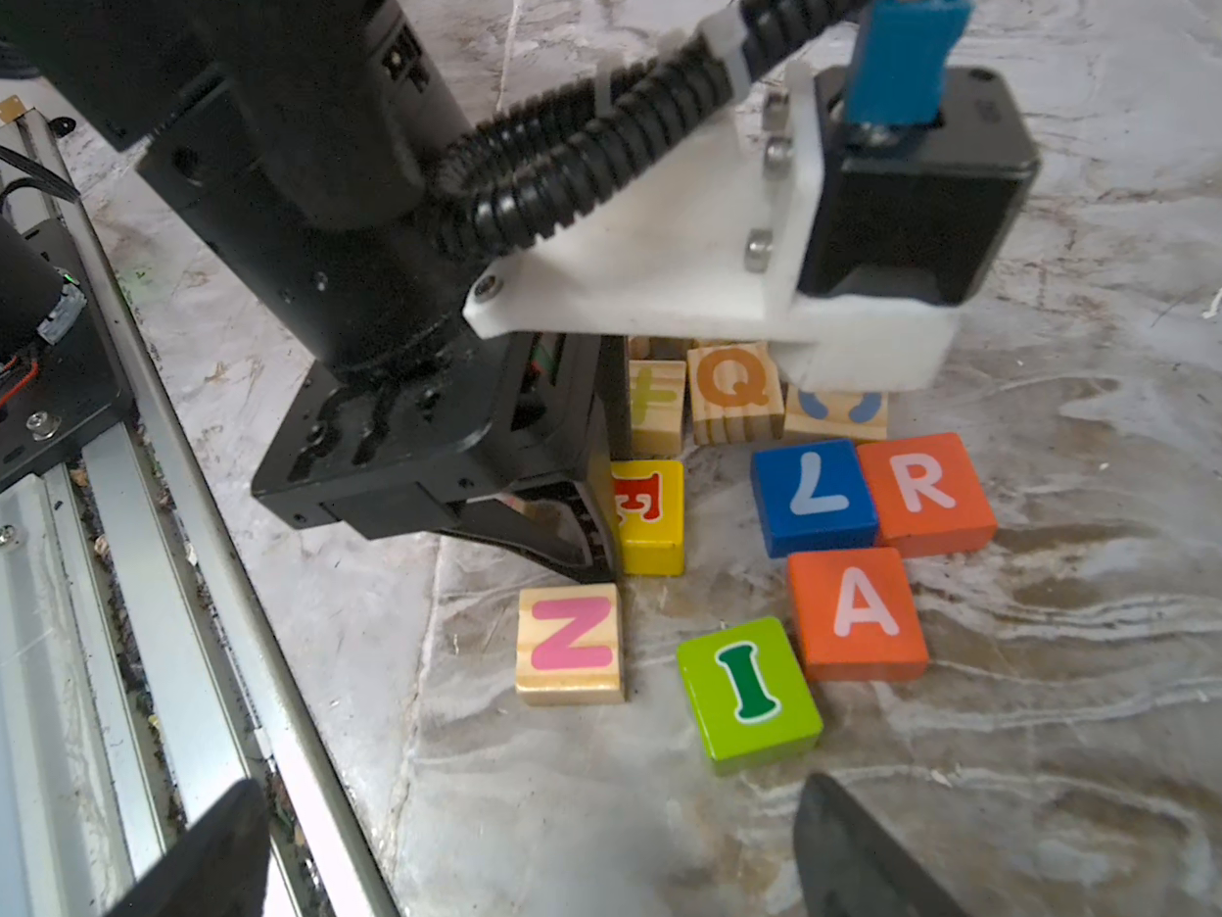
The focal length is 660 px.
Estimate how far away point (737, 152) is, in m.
0.114
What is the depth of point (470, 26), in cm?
44.7
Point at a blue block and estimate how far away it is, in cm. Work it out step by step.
Position in the image: (812, 486)
Opposite edges: (757, 507), (867, 490)
Apparent size = √((867 − 757)² + (507 − 490)²) = 111 px
Actual size ≈ 3.2 cm
Distance = focal length × actual size ÷ apparent size = 660 × 3.2 ÷ 111 = 19.0 cm
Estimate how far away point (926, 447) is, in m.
0.196
